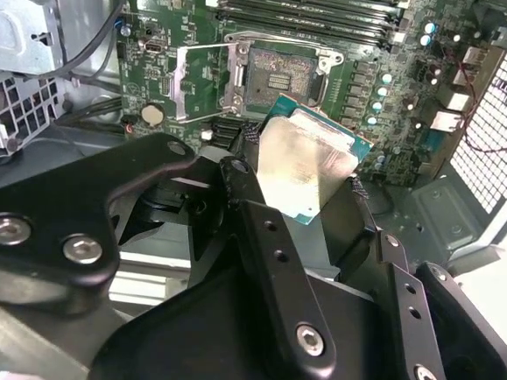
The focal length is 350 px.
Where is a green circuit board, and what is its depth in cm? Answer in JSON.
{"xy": [376, 24], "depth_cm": 27.9}
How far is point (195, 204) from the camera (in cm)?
10.9
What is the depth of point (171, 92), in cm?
31.8
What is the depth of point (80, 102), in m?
0.344
